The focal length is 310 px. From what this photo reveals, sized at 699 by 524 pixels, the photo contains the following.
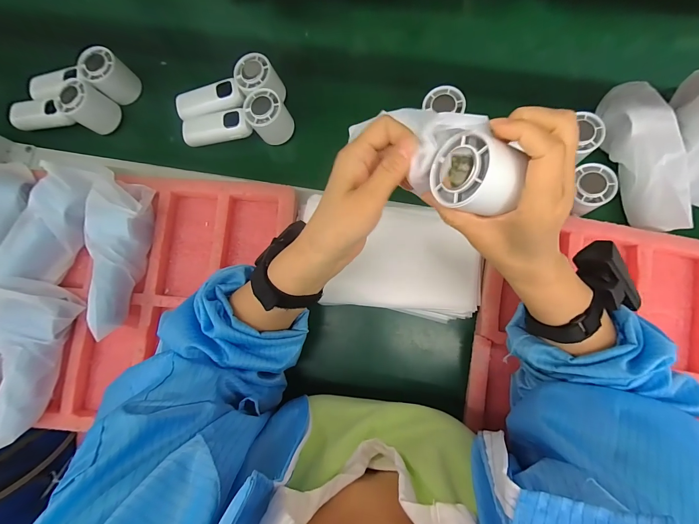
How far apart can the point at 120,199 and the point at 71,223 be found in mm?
81

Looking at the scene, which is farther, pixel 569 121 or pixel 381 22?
pixel 381 22

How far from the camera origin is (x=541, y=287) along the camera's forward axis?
0.865 feet

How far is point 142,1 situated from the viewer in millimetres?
640

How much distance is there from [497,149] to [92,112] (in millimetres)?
537

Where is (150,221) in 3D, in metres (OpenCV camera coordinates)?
(-0.264, -0.053, 0.417)

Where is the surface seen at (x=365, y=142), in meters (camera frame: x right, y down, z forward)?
(0.012, -0.090, 0.239)

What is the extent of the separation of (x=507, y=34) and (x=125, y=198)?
0.70 m

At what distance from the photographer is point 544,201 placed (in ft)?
0.67

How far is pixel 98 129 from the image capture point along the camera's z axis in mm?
467

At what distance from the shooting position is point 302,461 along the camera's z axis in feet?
0.80

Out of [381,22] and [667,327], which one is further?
[381,22]

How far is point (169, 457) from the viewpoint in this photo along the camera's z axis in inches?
7.54

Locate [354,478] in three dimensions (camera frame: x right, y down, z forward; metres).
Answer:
(0.004, 0.169, 0.247)

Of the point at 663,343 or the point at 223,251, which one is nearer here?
the point at 663,343

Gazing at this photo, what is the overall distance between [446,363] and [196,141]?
1.543 feet

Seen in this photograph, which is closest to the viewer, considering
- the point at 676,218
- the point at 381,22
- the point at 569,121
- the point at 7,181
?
the point at 569,121

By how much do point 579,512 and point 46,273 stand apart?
1.931 feet

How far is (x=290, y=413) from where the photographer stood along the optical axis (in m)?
0.30

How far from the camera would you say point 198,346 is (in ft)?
0.96

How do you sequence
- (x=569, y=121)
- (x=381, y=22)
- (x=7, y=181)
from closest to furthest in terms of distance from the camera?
(x=569, y=121)
(x=7, y=181)
(x=381, y=22)

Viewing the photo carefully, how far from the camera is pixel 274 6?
0.52 meters
